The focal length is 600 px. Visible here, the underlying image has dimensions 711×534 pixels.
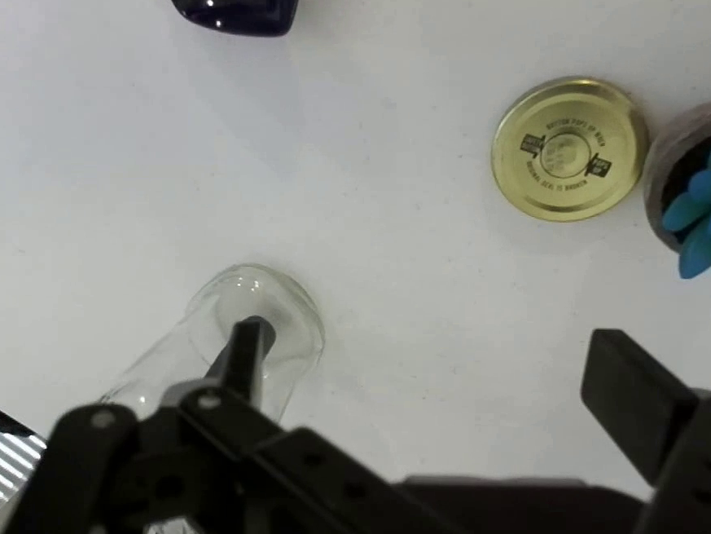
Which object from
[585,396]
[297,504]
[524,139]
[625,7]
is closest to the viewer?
[297,504]

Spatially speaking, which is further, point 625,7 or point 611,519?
point 625,7

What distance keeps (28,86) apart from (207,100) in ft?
0.408

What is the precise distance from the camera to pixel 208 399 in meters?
0.113

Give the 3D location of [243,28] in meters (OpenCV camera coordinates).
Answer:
(-0.053, -0.111, 0.278)

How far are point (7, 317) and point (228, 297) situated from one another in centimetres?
21.9

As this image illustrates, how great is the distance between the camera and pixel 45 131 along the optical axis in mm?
375

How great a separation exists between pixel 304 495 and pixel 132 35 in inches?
12.49

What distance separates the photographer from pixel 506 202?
31.9 centimetres

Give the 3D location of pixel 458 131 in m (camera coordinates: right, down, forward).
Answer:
(0.052, -0.068, 0.308)

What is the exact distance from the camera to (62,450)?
95mm

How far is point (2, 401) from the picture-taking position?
0.524 meters

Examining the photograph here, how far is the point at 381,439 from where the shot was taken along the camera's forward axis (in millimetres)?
418

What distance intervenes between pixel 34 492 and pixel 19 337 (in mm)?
455

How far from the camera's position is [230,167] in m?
0.352

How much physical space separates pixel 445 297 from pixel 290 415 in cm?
15.6

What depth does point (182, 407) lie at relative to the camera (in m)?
0.111

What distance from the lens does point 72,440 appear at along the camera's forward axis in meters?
0.098

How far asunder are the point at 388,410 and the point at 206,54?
251 millimetres

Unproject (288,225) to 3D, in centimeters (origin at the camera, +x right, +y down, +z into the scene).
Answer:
(-4.1, -2.5, 35.9)

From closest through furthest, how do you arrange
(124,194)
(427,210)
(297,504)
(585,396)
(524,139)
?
(297,504), (585,396), (524,139), (427,210), (124,194)

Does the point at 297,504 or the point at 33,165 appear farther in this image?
the point at 33,165

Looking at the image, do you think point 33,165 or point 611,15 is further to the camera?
point 33,165
